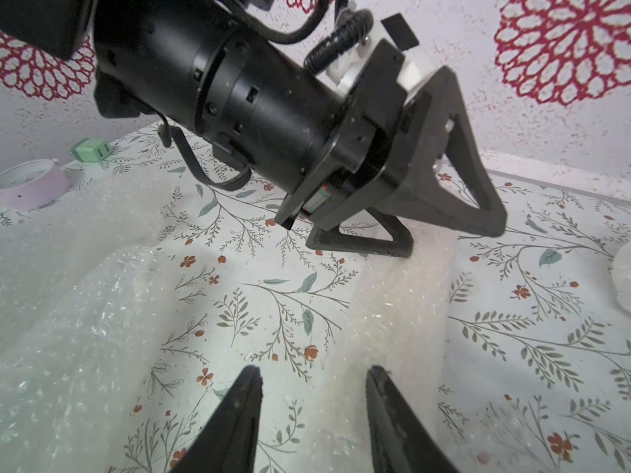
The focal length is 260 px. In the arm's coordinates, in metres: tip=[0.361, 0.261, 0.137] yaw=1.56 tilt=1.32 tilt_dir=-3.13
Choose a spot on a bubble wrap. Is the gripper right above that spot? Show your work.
Bubble wrap: pixel (54, 317)
Where the gripper would land: (329, 463)
Gap right in the image ≈ -0.175 m
Gap up in the image ≈ 0.056 m
Image right, in the arm's axes = (cos(yaw), sin(yaw)) = (cos(1.56), sin(1.56)) = (0.011, 1.000)
Image up, in the arm's axes = (-sin(yaw), cos(yaw)) = (-1.000, 0.011)
Move = gap right × image right + gap up × image up = -0.175 × (0.011, 1.000) + 0.056 × (-1.000, 0.011) = (-0.058, -0.174) m
New position = tip + move = (0.361, 0.261) + (-0.058, -0.174) = (0.303, 0.087) m
Length of the move = √((-0.058)² + (-0.174)²) = 0.183 m
Lined up (within 0.02 m)? 0.183 ≥ 0.02, so no
